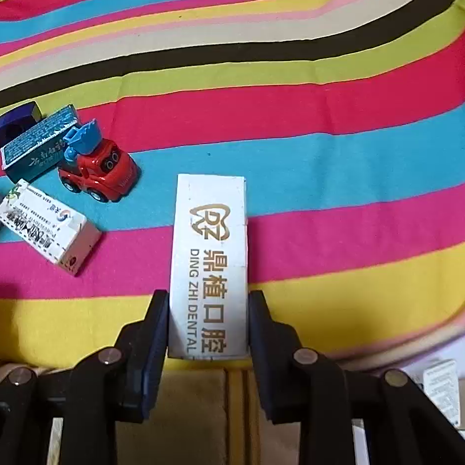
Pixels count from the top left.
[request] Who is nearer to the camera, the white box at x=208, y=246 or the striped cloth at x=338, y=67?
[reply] the white box
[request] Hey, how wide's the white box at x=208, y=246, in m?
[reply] 0.029 meters
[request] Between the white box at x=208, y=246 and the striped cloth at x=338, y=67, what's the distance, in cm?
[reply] 24.3 centimeters
